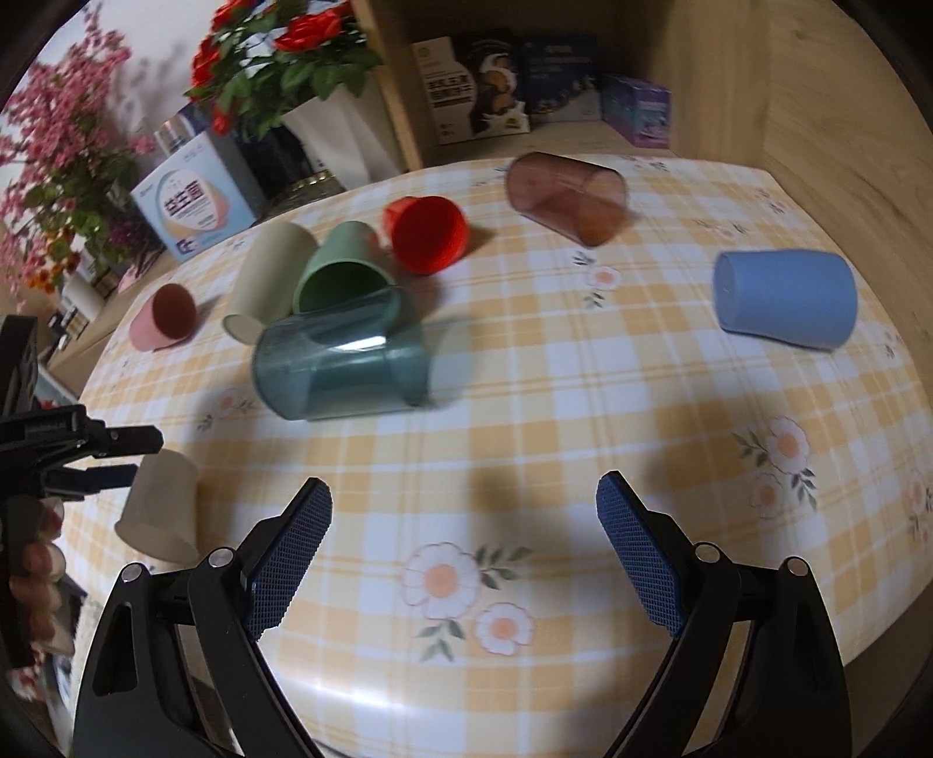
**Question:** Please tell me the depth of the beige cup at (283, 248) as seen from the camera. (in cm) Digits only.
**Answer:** 27.1

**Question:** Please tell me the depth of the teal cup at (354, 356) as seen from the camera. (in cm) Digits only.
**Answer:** 17.3

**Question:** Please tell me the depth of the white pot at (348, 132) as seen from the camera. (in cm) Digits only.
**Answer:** 38.7

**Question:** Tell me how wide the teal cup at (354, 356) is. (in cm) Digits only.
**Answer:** 6.2

